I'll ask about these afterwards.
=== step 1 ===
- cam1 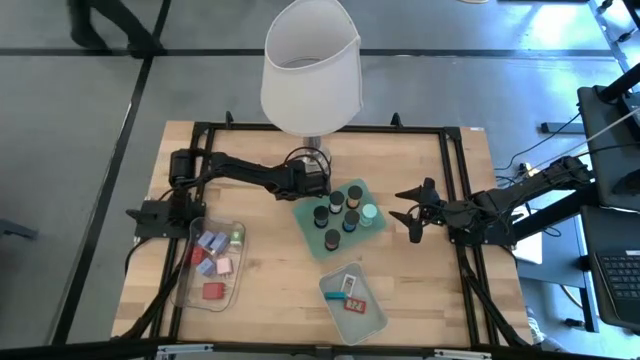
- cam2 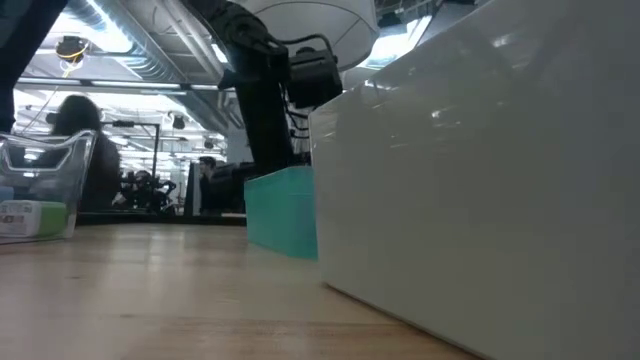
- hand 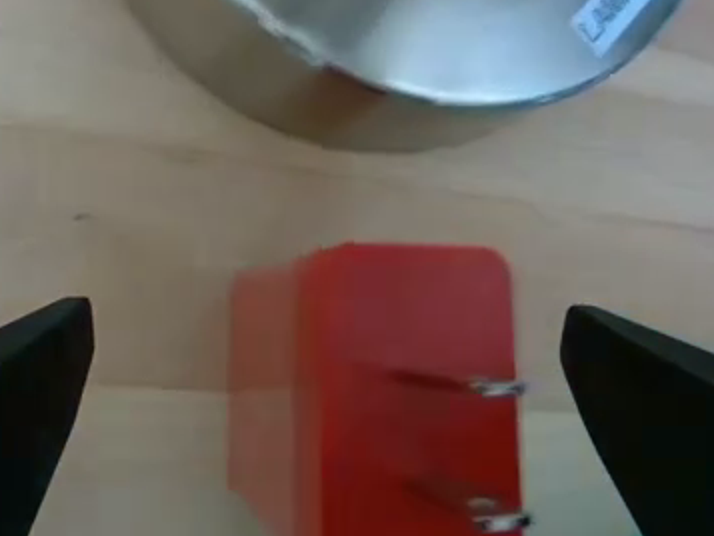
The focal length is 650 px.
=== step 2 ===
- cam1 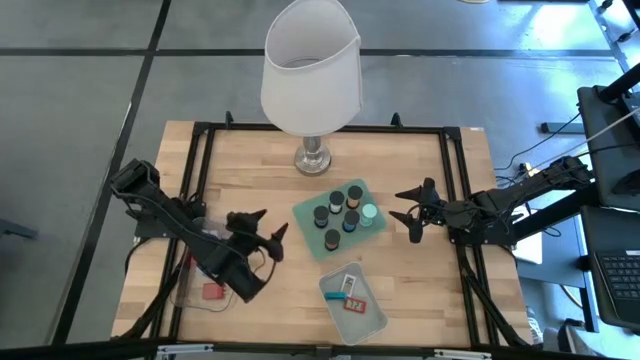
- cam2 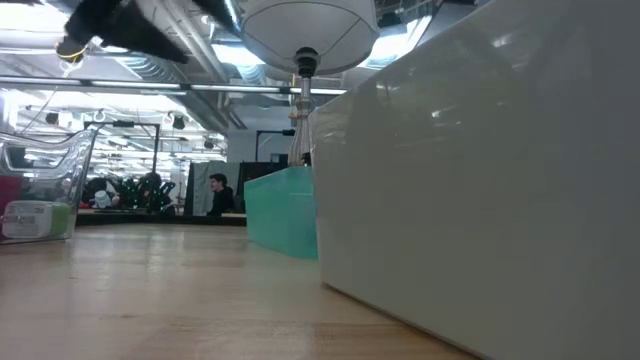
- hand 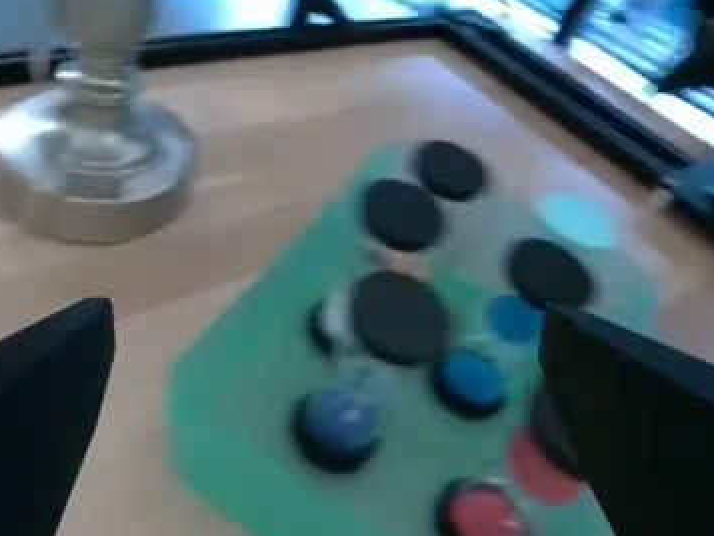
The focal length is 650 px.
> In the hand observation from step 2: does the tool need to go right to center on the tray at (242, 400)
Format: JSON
{"result": false}
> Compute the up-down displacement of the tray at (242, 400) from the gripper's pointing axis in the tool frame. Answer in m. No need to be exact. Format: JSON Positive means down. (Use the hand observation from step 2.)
{"down_m": 0.15}
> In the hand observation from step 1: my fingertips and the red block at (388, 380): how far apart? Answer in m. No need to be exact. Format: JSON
{"result_m": 0.03}
